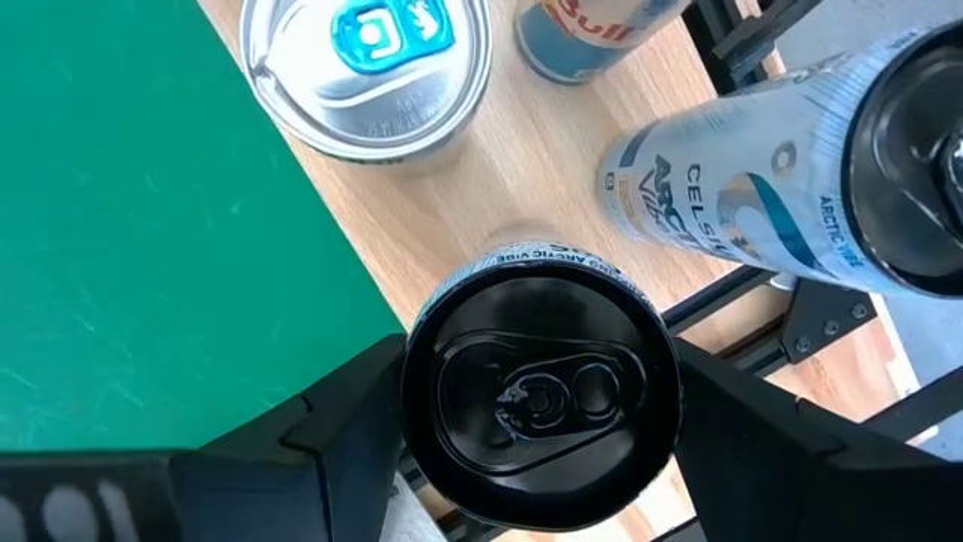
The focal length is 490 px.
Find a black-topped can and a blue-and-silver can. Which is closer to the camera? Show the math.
Black-topped can: pixel (543, 393), depth ~ 8.9 cm
Blue-and-silver can: pixel (577, 35), depth ~ 17.0 cm
Comparison: 8.9 < 17.0
Closer: black-topped can
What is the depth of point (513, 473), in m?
0.09
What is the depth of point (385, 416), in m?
0.09
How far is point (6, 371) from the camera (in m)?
0.27
